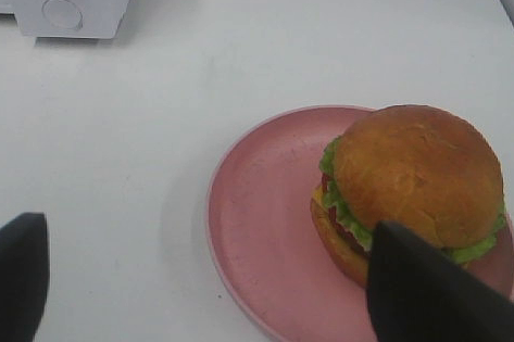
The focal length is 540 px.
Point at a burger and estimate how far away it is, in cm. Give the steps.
Pixel: (416, 172)
Endpoints: (311, 208), (501, 175)
Span in pixels = sqrt((501 - 311)^2 + (208 - 175)^2) = 193 px
True span: about 11.0 cm
Distance = focal length * true span / span in pixels = 540 * 11.0 / 193 = 30.8 cm
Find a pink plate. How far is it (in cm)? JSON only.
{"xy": [270, 232], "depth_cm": 37.5}
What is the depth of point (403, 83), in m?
0.489
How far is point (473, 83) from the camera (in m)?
0.484
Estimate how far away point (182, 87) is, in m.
0.505
